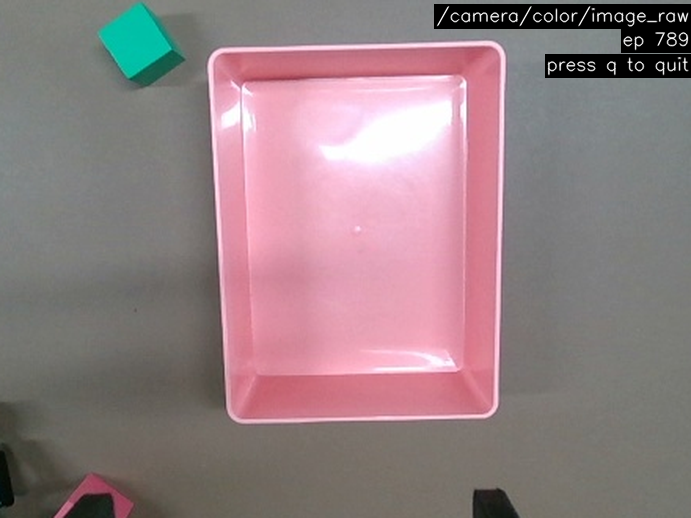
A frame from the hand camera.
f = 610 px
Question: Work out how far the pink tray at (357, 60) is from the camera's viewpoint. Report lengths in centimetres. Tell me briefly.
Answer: Roughly 53.3 cm.

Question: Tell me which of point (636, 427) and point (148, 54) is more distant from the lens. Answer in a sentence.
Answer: Point (636, 427) is the more distant one.

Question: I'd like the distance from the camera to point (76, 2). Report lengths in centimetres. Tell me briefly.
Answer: Roughly 57.9 cm.

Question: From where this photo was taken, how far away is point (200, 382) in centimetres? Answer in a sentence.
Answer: The camera is 63.6 cm from point (200, 382).

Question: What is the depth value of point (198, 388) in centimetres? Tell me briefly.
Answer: Depth: 63.7 cm.

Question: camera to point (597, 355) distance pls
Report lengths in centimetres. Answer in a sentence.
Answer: It's about 63.4 cm away.

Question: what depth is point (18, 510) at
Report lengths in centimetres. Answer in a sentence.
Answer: I'd say 65.7 cm.

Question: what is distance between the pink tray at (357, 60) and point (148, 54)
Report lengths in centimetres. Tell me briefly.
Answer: Just about 18.6 cm.

